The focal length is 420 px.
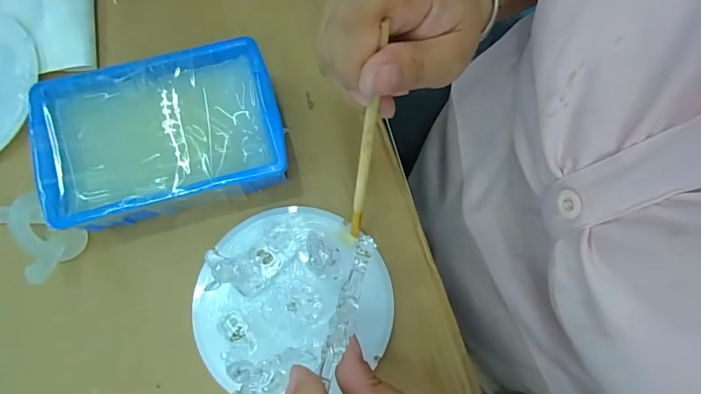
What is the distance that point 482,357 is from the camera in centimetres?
38.9

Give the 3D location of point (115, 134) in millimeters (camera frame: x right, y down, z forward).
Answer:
(-145, -39, 259)

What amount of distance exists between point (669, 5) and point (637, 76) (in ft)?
0.096

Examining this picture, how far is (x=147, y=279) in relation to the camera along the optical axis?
292 millimetres

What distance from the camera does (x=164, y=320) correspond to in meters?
0.286

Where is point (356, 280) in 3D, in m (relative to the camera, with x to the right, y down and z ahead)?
(0.004, 0.055, 0.277)

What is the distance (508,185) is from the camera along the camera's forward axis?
0.321m

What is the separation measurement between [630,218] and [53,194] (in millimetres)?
306

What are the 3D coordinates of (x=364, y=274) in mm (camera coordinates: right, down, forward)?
(9, 52, 279)

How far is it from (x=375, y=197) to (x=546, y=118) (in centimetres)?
12.4

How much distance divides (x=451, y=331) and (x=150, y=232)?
0.724 ft

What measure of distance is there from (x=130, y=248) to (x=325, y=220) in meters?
0.137

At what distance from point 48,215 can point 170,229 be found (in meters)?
0.073

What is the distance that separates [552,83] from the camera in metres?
0.214

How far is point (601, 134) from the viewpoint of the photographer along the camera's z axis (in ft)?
0.644

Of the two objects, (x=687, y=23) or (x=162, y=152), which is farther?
(x=162, y=152)

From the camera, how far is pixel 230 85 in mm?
277

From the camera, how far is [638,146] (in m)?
0.184

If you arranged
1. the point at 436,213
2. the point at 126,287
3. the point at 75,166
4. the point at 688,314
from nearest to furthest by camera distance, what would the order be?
the point at 688,314, the point at 75,166, the point at 126,287, the point at 436,213

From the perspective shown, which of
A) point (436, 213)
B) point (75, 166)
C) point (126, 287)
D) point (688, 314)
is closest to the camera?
point (688, 314)

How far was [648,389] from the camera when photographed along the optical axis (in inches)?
7.77

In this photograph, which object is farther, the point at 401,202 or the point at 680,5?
the point at 401,202

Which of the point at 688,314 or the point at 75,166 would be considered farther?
the point at 75,166
